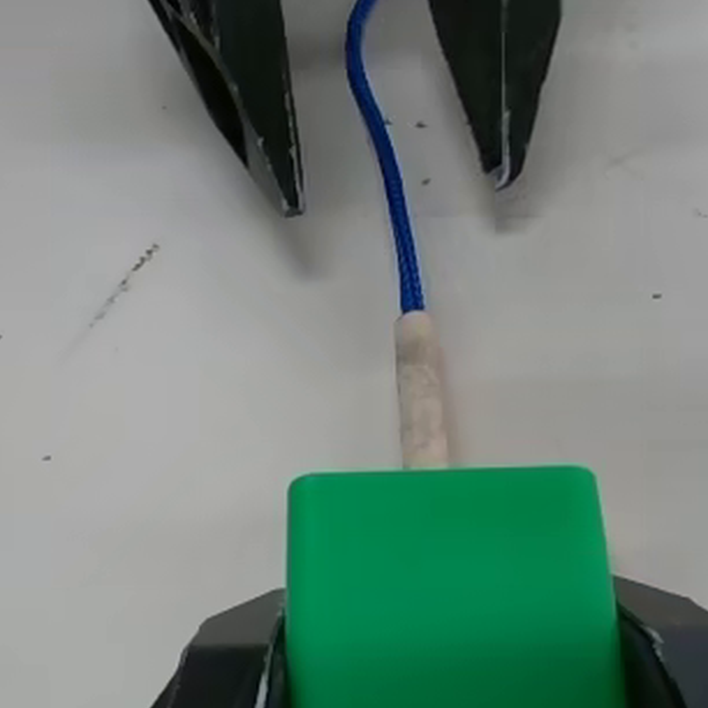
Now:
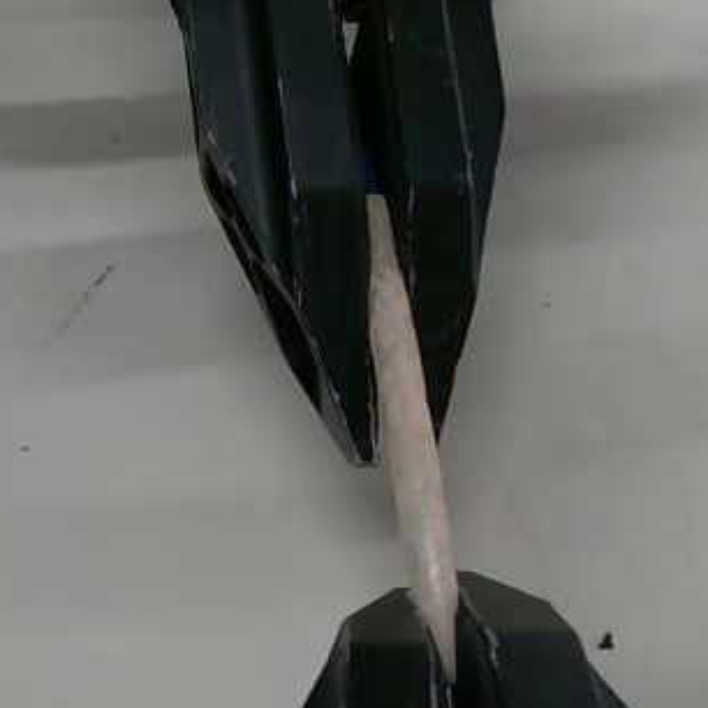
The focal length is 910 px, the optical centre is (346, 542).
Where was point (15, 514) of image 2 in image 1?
[29, 535]
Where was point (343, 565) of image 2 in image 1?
hidden
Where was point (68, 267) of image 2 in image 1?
[105, 250]
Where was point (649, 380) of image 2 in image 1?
out of view
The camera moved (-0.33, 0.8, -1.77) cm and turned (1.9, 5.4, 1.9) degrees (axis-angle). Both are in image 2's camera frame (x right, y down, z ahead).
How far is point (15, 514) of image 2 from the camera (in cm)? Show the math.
Match in image 1: (29, 535)
Lens distortion: small
With the camera's turn undone = (29, 535) rotated by (-1.9, -5.4, -1.9) degrees = (-70, 578)
Parallax in x = -70 - 15 = -85 px
Pixels from centre = -70 - 346 = -416 px
Depth = (focal length * move right - pixels from centre * move ahead) / parallax = (910 * (-0.33) - (-416) * (-1.77)) / (-85) = (-300.3 - 736.32) / (-85) = -1036.62 / (-85) = 12.2 cm
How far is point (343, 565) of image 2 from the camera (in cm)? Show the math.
Match in image 1: hidden, so can't triangulate
Depth by eye ≈ 12.0 cm
